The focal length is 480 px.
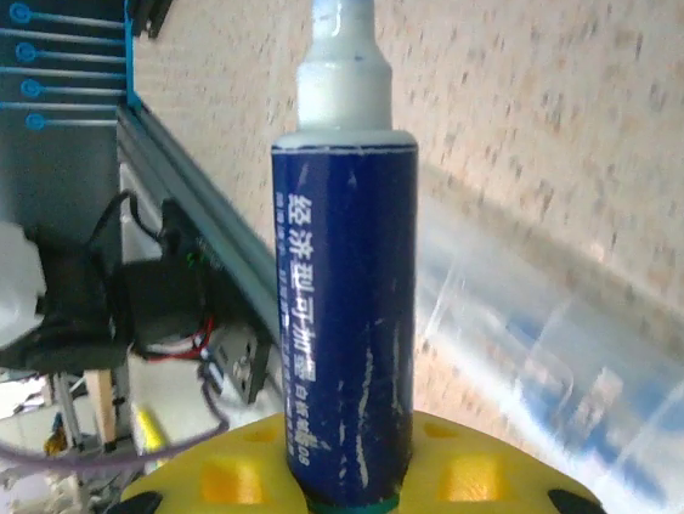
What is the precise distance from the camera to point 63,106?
1.767 ft

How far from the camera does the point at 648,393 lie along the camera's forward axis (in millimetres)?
119

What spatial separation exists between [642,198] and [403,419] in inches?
3.60

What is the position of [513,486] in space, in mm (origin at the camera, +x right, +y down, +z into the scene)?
(25, 33, 67)

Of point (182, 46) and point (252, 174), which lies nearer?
point (252, 174)

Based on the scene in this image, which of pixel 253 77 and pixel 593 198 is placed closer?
pixel 593 198

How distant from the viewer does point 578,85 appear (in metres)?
0.125

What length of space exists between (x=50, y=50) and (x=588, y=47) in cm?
56.0

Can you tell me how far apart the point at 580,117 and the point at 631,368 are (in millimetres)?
68

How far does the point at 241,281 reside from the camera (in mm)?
326

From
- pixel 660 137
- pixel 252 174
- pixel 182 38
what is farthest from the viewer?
pixel 182 38

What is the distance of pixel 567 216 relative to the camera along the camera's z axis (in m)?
0.133

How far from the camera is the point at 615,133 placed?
0.120 meters

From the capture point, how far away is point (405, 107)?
179mm

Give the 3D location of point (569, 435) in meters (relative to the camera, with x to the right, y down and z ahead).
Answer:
(0.066, 0.052, 0.135)

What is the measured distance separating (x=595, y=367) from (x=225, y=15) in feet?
0.925

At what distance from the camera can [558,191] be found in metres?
0.134

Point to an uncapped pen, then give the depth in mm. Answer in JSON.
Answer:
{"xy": [342, 292], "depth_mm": 58}
